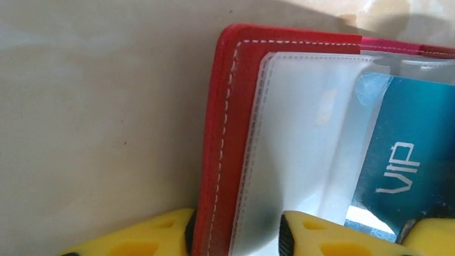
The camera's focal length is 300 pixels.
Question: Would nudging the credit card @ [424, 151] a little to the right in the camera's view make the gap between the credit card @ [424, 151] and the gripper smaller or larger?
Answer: larger

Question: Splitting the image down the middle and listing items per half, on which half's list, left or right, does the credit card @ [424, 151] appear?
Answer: right

